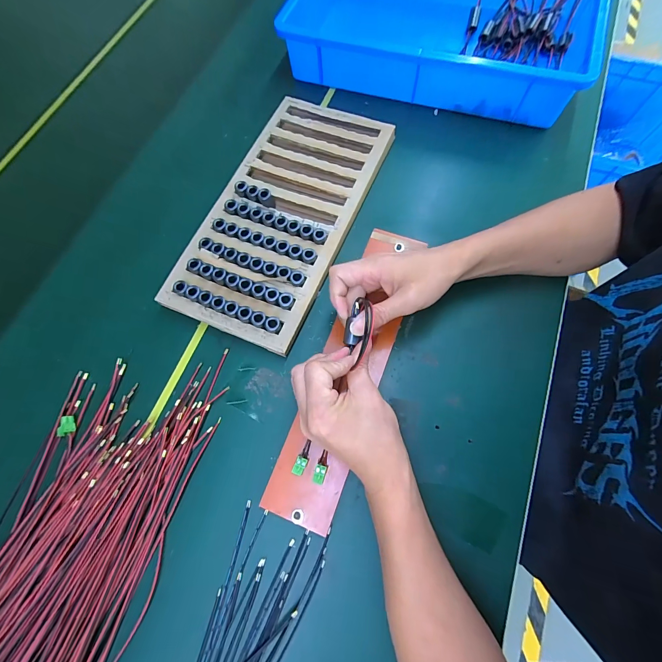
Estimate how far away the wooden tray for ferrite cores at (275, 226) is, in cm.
42.5
